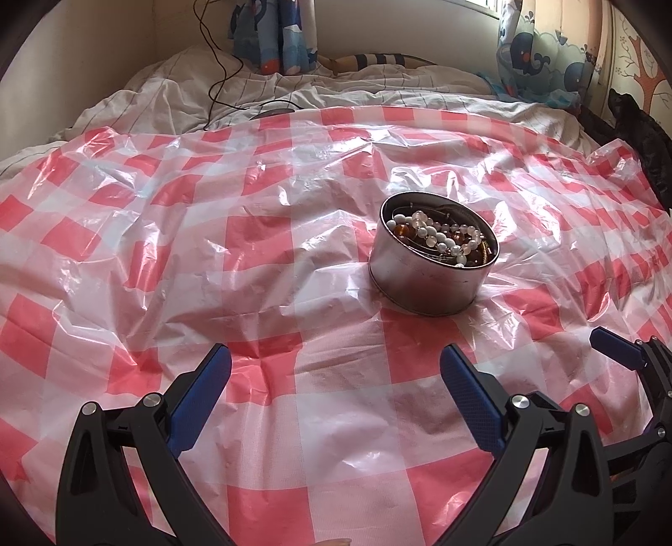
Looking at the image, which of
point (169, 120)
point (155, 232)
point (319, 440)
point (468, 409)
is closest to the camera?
point (468, 409)

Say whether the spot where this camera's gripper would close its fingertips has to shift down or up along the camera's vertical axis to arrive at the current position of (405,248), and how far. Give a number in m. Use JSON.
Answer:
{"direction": "up", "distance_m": 0.051}

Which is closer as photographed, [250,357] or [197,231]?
[250,357]

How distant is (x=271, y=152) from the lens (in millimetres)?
322

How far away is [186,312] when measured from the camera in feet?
0.543

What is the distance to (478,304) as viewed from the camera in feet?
0.585

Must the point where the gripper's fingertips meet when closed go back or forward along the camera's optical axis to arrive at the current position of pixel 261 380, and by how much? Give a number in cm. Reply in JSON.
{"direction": "forward", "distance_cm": 2.2}

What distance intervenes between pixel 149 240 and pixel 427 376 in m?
0.265

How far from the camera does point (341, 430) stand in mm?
125

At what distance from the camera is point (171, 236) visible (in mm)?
209

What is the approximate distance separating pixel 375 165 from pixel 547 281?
8.81 inches

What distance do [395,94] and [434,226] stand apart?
0.523 meters

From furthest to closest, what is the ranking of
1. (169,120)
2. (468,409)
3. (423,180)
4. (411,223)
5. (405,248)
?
(169,120), (423,180), (411,223), (405,248), (468,409)

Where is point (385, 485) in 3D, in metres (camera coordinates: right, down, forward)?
(0.028, 0.116, 0.104)

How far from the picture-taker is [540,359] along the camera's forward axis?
0.443ft

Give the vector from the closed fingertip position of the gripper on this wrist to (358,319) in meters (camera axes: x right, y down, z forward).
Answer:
(0.017, -0.005, 0.038)

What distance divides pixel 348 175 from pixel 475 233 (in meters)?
0.144

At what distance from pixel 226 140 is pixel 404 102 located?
1.369 ft

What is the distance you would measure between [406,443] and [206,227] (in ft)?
0.728

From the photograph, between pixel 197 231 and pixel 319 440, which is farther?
pixel 197 231

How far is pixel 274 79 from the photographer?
538 millimetres

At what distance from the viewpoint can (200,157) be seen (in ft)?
1.105

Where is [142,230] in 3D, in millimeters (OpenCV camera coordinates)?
(-199, -46, 213)

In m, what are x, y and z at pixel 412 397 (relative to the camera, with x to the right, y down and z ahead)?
(0.046, 0.073, 0.135)

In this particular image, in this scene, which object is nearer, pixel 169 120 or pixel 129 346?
pixel 129 346

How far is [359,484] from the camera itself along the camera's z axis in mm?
104

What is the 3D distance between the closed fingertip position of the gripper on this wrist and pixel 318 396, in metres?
0.036
